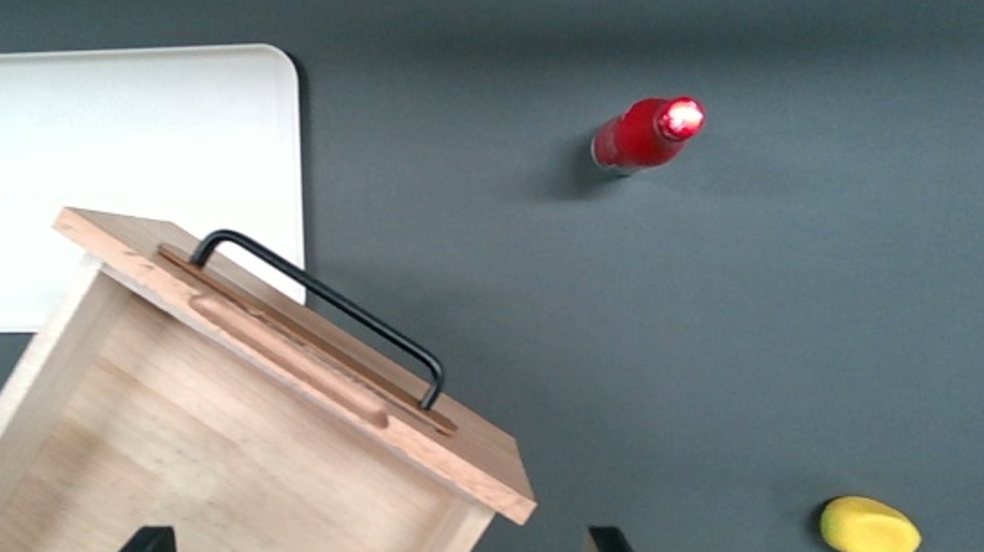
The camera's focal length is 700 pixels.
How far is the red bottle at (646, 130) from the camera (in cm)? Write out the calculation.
Real span ≈ 4.8 cm
Edges: (631, 108), (666, 160)
Span in the image = √((666 - 631)² + (160 - 108)²) = 63 px
Distance = focal length × real span / span in the image = 700 × 4.8 / 63 = 53.3 cm
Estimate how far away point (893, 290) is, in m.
0.650
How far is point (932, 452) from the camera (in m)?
0.665
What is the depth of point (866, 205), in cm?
64.3
